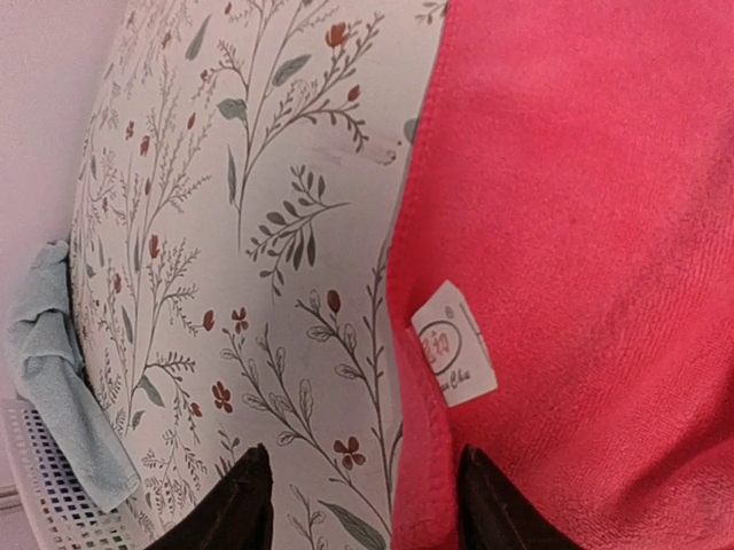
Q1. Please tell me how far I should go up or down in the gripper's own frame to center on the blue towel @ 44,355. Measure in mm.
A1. down: 106 millimeters

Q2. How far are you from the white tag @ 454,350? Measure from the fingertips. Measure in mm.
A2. 41 millimeters

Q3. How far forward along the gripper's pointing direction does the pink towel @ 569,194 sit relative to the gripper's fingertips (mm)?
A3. 28 millimeters

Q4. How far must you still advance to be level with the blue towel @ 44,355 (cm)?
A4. 15.3 centimeters

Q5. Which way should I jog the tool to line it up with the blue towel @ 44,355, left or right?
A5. left

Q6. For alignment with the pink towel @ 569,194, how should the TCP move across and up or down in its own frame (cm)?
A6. right: 5.3 centimeters, up: 6.6 centimeters

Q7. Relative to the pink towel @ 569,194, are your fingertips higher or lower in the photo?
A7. lower

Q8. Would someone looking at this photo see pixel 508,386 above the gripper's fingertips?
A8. yes

